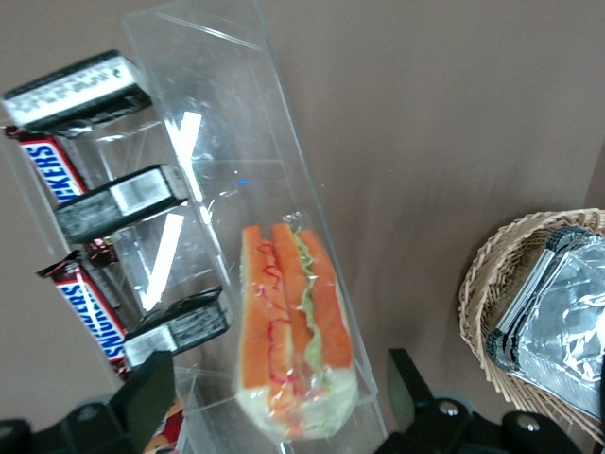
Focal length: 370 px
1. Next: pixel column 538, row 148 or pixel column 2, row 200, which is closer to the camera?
Pixel column 2, row 200
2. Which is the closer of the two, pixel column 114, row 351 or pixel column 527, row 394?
Pixel column 114, row 351
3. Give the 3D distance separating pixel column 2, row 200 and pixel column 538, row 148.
22.1 inches
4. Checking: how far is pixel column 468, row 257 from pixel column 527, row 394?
6.2 inches
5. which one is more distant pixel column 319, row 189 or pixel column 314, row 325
Pixel column 319, row 189
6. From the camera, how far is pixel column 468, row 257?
16.3 inches
